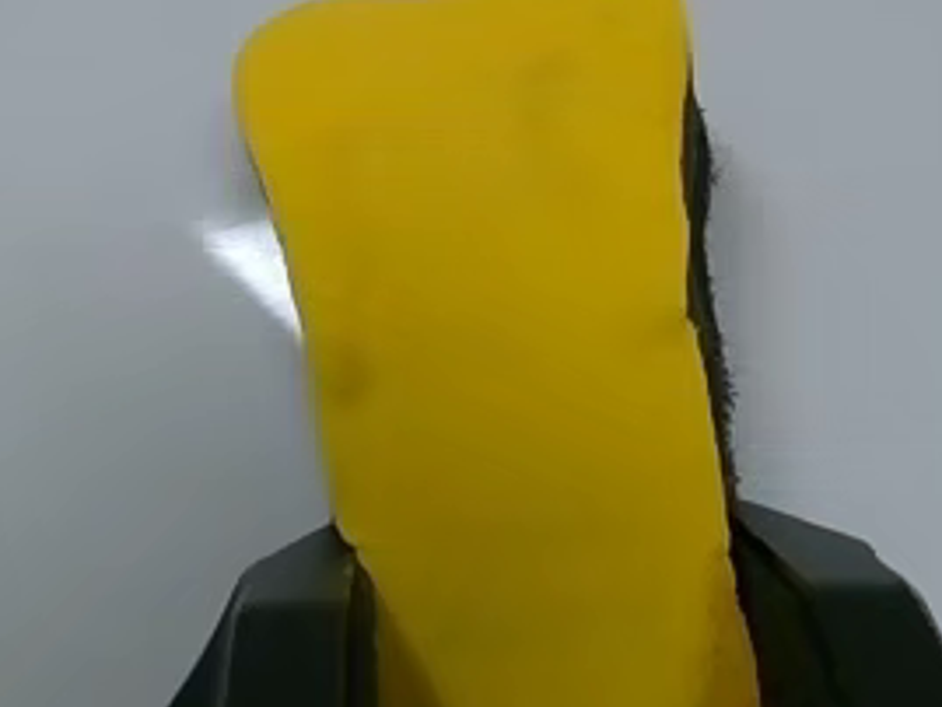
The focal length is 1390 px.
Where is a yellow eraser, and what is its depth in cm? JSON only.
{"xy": [471, 148], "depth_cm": 9.9}
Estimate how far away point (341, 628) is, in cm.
8.1
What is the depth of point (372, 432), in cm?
9.4
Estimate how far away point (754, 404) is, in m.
0.114
